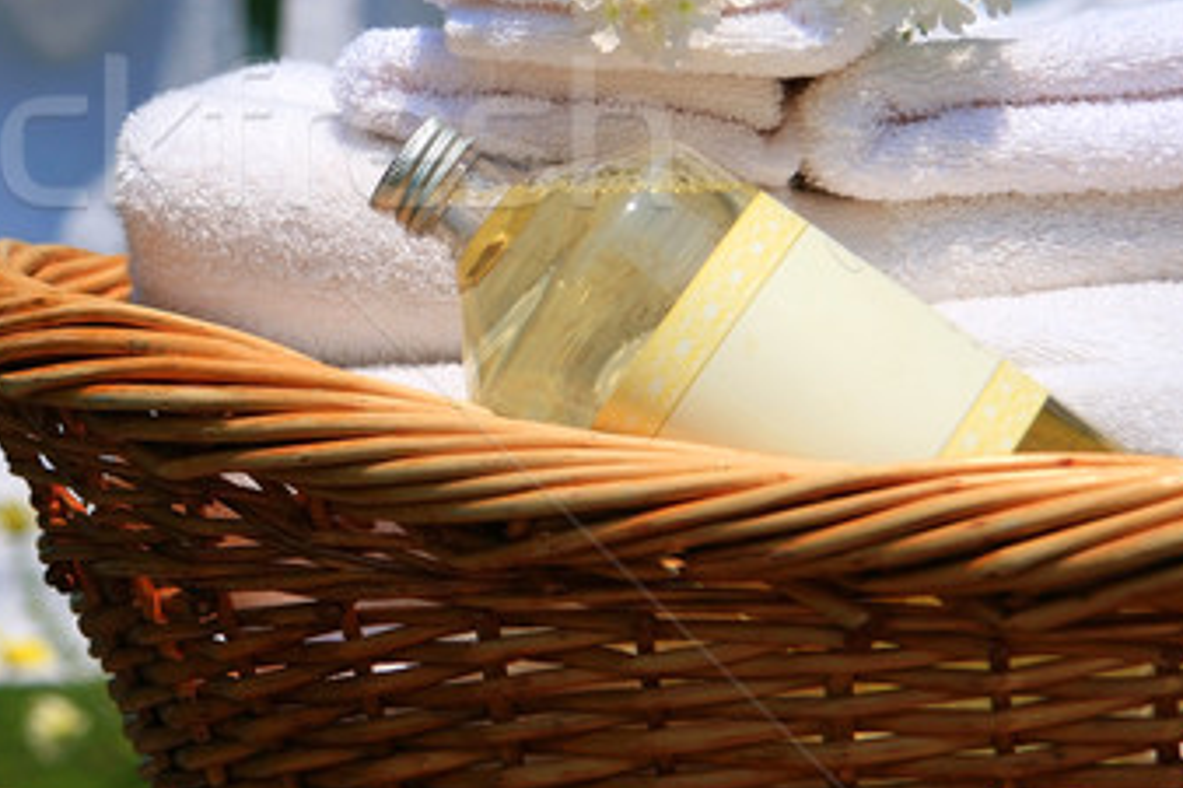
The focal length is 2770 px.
**Question:** What is the depth separation between the spot at pixel (1041, 635) and the yellow liquid in bottle near (624, 285), the farther of the two?
**Answer:** Roughly 10.4 cm

**Question:** What's the range from the camera to the bottle label?
**Answer:** Roughly 70.8 cm

**Question:** Need depth of the spot at pixel (729, 124) from the camera.
**Answer:** Roughly 85.5 cm

**Question:** What is the depth value of the spot at pixel (981, 159)?
**Answer:** Roughly 83.4 cm

**Question:** Find the depth of the spot at pixel (1083, 614).
**Answer:** Roughly 62.3 cm

